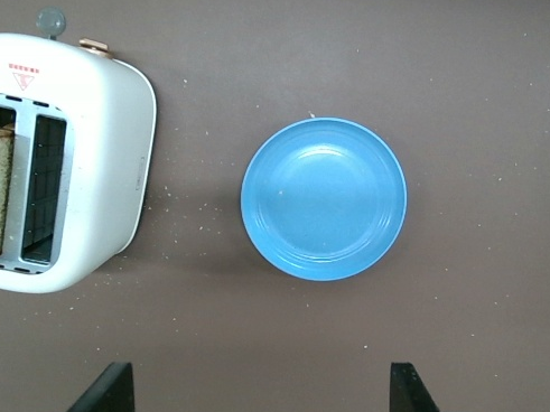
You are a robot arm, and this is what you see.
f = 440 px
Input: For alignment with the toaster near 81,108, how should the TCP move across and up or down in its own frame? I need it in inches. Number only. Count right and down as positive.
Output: -6.4, -5.0
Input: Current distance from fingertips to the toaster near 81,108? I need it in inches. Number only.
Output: 11.4
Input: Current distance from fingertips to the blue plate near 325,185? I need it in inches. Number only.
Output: 15.0
